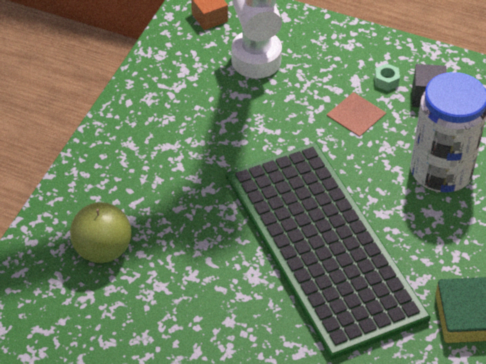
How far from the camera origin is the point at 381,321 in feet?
4.679

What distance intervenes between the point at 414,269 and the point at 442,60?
14.58 inches

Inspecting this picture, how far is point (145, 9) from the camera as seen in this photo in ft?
8.828

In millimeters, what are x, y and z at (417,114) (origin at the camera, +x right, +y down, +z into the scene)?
(236, -92, 1662)

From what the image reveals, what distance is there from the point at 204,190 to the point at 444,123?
1.043 feet

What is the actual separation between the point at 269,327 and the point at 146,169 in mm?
290

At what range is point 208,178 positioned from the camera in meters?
1.587

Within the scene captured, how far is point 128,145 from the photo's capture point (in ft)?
5.324

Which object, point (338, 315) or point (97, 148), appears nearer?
point (338, 315)

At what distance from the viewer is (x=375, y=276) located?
146.8 cm

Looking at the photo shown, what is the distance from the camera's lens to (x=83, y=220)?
1460 mm

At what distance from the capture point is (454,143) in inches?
58.86

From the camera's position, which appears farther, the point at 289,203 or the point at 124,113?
the point at 124,113

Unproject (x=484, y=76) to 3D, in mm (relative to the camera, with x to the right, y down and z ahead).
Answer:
(335, -147, 1709)

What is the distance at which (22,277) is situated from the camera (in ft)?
4.870

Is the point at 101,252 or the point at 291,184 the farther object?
the point at 291,184

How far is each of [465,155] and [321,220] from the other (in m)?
0.195
